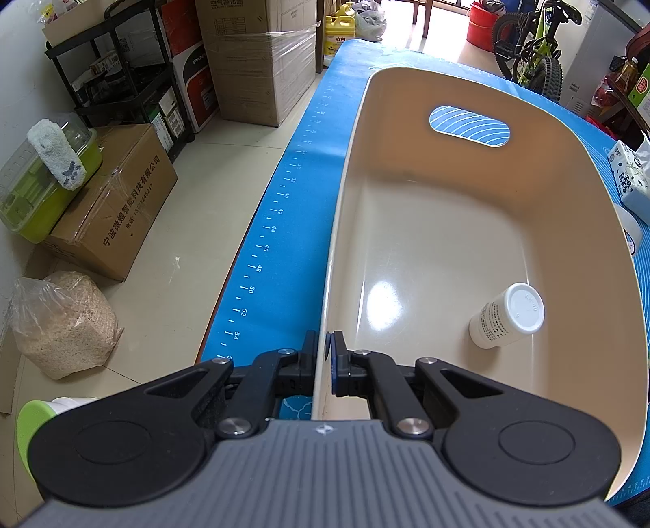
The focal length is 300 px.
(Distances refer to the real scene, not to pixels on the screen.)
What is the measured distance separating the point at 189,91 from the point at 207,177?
1.064 feet

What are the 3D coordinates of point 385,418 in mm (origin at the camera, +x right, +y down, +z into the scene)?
(14, 35, 63)

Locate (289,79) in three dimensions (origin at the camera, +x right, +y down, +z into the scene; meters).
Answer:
(-0.124, -0.648, 0.907)

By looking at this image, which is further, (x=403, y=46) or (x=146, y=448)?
(x=403, y=46)

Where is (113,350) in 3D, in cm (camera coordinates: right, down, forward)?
(-55.8, 22.1, 63.7)

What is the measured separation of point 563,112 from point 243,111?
97.8cm

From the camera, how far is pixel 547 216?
0.236m

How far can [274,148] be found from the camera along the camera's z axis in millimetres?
946

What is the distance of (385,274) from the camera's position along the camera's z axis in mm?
245

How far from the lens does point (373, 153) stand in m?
0.266

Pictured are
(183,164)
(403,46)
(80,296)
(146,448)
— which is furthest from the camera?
(403,46)

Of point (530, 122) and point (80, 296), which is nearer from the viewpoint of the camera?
point (530, 122)

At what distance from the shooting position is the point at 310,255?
25.2 cm

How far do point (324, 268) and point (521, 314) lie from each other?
155 millimetres

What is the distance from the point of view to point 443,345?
8.59 inches

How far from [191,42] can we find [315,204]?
0.876 m

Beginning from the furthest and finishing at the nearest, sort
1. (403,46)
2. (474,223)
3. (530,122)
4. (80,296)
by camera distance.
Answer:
(403,46), (80,296), (474,223), (530,122)

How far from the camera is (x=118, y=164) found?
60.8cm

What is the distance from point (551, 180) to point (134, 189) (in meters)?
0.866

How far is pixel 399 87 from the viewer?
21.1 cm

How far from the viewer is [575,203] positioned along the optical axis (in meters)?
0.195

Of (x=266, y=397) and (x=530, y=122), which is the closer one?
(x=266, y=397)

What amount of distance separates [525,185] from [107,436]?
34.7 cm
